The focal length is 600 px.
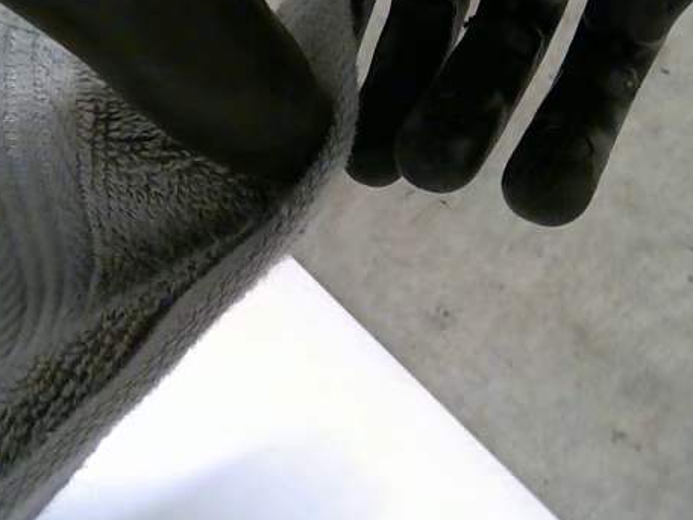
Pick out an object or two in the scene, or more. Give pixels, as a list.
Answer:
- towel [20, 281]

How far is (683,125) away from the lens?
51.5 cm

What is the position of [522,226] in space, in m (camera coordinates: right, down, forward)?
(0.175, -0.033, 0.590)

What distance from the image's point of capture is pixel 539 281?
58.9 cm

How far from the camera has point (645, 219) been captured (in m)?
0.539

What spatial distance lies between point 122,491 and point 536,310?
40.1cm

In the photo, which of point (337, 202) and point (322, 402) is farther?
point (337, 202)

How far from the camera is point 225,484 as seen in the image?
1.445 feet

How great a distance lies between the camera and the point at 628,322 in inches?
21.91

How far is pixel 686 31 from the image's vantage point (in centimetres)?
50.5

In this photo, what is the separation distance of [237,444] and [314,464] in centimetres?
6.8

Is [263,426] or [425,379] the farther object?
[425,379]

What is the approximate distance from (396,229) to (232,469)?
1.007 ft

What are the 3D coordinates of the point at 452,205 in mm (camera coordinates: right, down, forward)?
(111, -57, 620)

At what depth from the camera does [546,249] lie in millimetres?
582

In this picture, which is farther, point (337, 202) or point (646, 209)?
point (337, 202)

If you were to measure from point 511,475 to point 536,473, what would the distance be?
24mm

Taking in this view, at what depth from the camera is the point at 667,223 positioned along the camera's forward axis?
531mm
